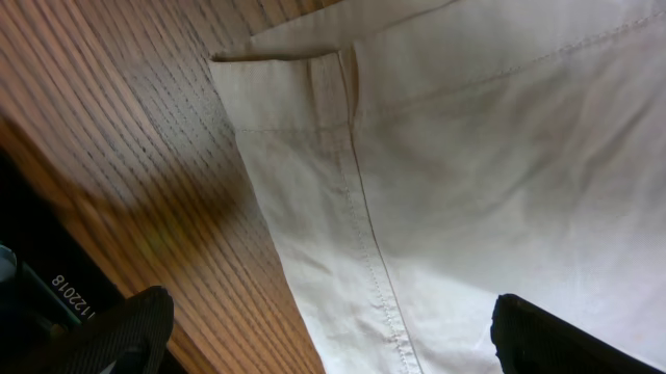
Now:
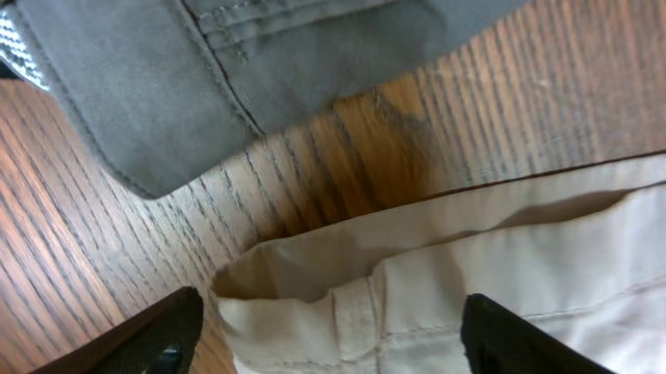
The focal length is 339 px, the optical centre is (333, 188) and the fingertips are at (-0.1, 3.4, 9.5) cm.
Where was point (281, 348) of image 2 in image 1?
[269, 113]
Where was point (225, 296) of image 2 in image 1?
[216, 61]
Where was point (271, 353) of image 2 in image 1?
[261, 119]
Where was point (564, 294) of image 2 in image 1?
[503, 54]
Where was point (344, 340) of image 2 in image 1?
[320, 105]
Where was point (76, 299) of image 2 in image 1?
[112, 108]
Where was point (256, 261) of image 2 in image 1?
[247, 48]
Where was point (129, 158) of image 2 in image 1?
out of view
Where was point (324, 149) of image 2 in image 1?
out of view
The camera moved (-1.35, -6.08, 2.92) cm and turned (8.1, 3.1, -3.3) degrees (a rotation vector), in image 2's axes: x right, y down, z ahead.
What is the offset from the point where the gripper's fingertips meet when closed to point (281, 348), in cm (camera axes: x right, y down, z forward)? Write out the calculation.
In image 1: (269, 113)
Lens distortion: small
With the camera's turn undone = (269, 113) rotated by (-8.1, -3.1, 3.3) degrees = (254, 157)
Disparity in y = 157 - 348 = -191 px
Pixels from centre = 157 - 188 = -31 px
Depth = (focal length * move down - pixels from centre * move ahead) / disparity = (339 * (-6.08) - (-31) * 2.92) / (-191) = (-2061.12 - (-90.52)) / (-191) = -1970.6 / (-191) = 10.3 cm
Right of the camera = (x - centre x) * depth / focal length = (281 - 333) * 10.3 / 339 = -1.6 cm
Down from the camera = (y - centre y) * depth / focal length = (348 - 188) * 10.3 / 339 = 4.9 cm
Offset = (right, down, depth) - fingertips = (-1.6, 4.9, 10.3) - (-0.1, 3.4, 9.5) = (-1.5, 1.5, 0.8) cm
Between the fingers? maybe
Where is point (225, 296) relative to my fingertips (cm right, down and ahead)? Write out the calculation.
In image 1: (216, 61)
Lens distortion: small
With the camera's turn undone = (216, 61) rotated by (-8.1, -3.1, 3.3) degrees = (207, 105)
Disparity in y = 105 - 296 = -191 px
Pixels from centre = 105 - 188 = -83 px
Depth = (focal length * move down - pixels from centre * move ahead) / disparity = (339 * (-6.08) - (-83) * 2.92) / (-191) = (-2061.12 - (-242.36)) / (-191) = -1818.76 / (-191) = 9.5 cm
Right of the camera = (x - centre x) * depth / focal length = (225 - 333) * 9.5 / 339 = -3.0 cm
Down from the camera = (y - centre y) * depth / focal length = (296 - 188) * 9.5 / 339 = 3.0 cm
Offset = (right, down, depth) - fingertips = (-3.0, 3.0, 9.5) - (-0.1, 3.4, 9.5) = (-2.9, -0.4, 0.0) cm
Between the fingers? maybe
